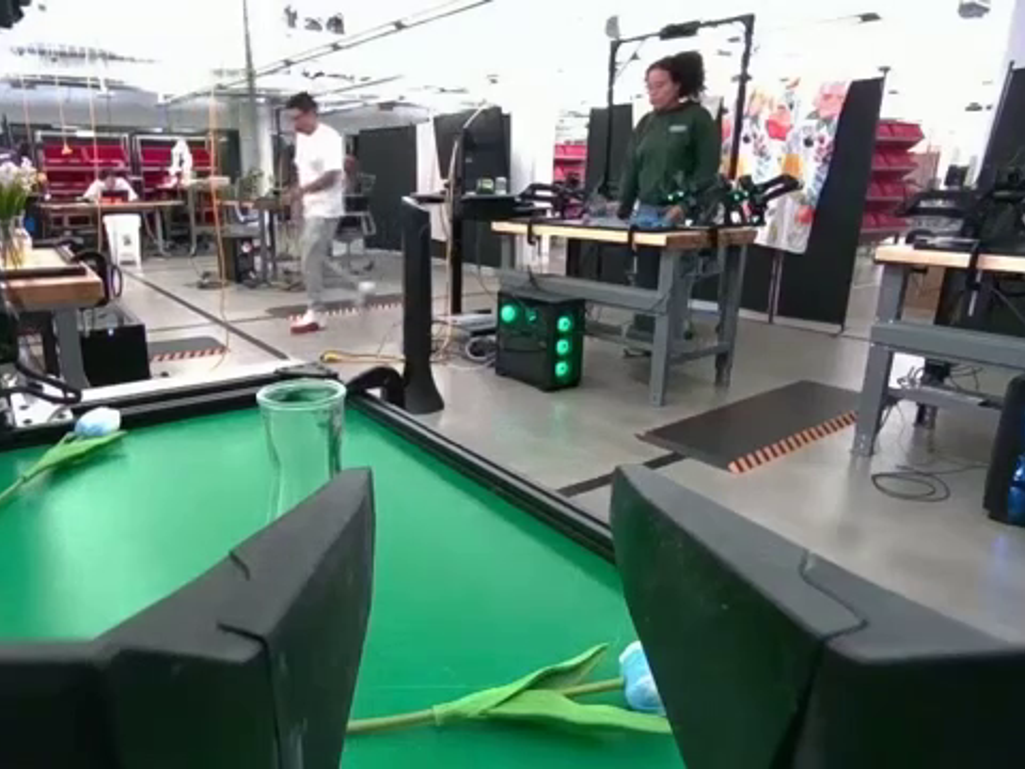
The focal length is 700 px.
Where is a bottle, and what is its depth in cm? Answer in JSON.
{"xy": [302, 436], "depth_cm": 34.6}
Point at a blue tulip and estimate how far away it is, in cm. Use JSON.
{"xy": [631, 682], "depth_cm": 32.2}
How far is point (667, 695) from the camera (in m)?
0.087
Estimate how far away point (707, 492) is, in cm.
246.4
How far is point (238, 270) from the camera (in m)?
5.553
